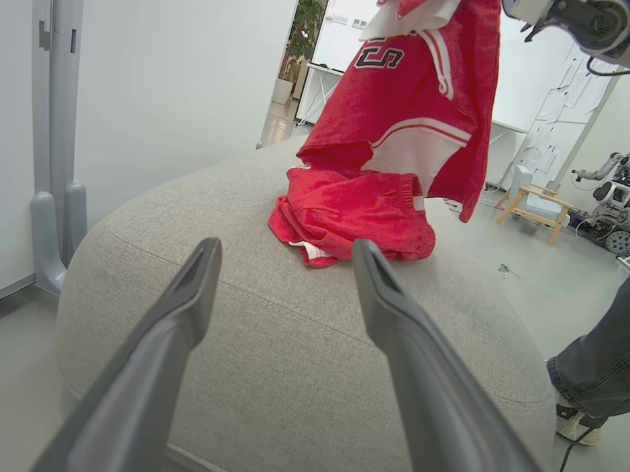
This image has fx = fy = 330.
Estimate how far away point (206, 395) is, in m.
0.316
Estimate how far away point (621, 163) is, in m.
2.275
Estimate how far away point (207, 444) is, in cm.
34.0
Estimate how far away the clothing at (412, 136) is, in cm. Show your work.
Real size ≈ 19.8 cm
Endpoints: (329, 100), (485, 168)
Apparent size = √((485 − 329)² + (168 − 100)²) = 170 px
Distance from the camera = focal length × real size ÷ apparent size = 330 × 19.8 ÷ 170 = 38.4 cm
